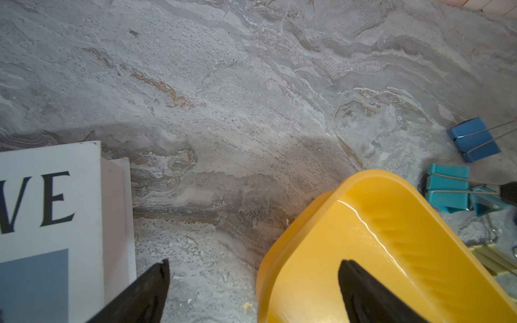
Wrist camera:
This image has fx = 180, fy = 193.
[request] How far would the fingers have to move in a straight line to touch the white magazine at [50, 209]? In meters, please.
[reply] Around 0.134 meters
